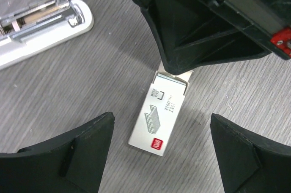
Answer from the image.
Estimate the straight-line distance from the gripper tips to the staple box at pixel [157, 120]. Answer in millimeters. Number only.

6

